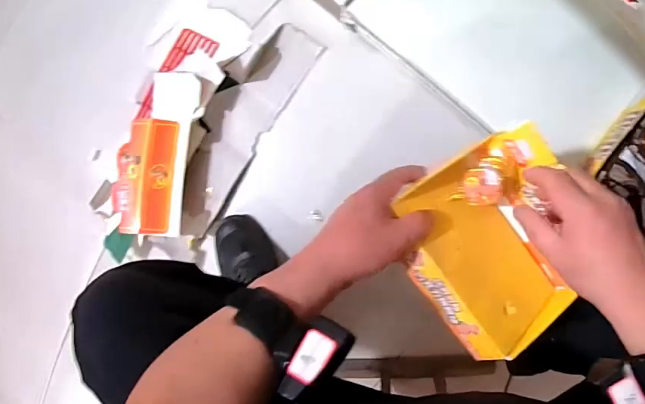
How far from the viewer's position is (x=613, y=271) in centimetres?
29.7

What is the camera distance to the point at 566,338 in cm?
57.2

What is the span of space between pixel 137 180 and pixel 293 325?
1.863ft

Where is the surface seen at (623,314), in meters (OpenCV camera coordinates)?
(0.227, 0.085, 0.294)

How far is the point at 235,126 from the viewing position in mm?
834

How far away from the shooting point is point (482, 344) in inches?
17.12

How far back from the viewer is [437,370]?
0.82 m

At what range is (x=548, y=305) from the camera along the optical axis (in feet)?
1.49

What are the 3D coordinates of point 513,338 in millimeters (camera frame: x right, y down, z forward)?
(193, 140, 434)

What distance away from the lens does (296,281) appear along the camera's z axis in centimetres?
36.6

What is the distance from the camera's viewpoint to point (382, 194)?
429 mm

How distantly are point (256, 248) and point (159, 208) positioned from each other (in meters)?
0.20

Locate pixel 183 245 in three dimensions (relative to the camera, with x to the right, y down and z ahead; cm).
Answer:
(-26.1, 7.1, 83.6)

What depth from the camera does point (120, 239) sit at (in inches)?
31.26
